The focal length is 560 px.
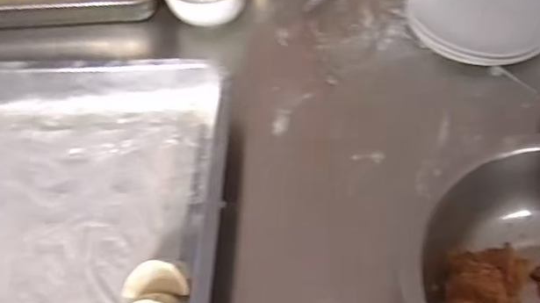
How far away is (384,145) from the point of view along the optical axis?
23.49 inches

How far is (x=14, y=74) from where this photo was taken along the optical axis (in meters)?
0.670

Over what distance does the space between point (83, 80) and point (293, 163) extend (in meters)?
0.249

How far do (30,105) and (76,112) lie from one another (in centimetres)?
5.2

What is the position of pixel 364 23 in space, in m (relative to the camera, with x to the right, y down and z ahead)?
(0.133, -0.173, 0.759)

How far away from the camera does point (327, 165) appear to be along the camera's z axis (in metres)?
0.597

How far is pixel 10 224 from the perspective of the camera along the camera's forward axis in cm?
57.7

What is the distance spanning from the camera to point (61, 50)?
80.0 centimetres

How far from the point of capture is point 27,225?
575 mm

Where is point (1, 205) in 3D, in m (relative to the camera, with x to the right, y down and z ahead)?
(-0.244, 0.052, 0.594)

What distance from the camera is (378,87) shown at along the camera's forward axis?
0.659 meters

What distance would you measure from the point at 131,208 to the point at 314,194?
6.93 inches

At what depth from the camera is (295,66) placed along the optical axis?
0.705 meters

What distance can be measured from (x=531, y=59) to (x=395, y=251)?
0.337m

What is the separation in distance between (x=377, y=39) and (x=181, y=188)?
325 mm

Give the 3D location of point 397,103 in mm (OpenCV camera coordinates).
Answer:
(149, -56, 635)

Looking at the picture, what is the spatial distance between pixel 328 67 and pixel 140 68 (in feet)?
0.702

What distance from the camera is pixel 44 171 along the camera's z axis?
617 mm
